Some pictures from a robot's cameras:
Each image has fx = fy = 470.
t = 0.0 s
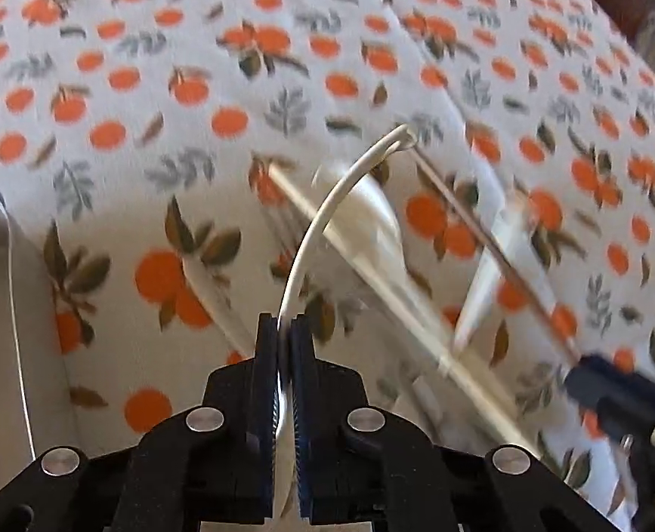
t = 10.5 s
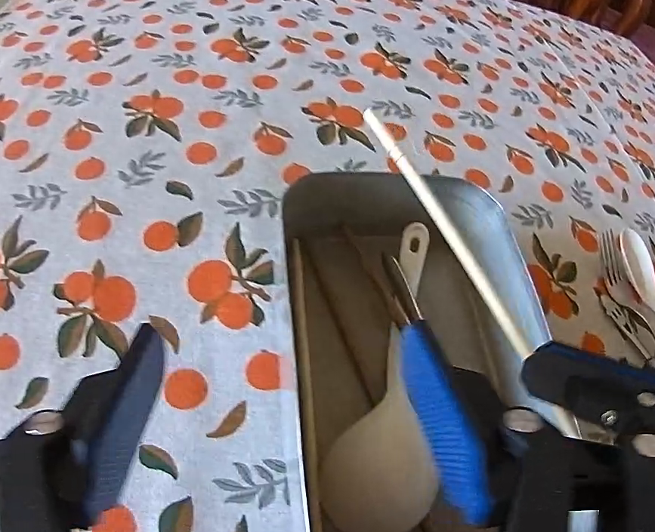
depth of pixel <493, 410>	0.098 meters
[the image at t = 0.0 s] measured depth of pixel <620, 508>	0.200 meters
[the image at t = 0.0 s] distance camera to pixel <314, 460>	0.076 meters
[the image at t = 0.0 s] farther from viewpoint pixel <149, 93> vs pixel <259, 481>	pixel <149, 93>
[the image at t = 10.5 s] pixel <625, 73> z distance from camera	0.547 meters
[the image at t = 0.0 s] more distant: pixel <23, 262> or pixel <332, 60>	pixel <332, 60>
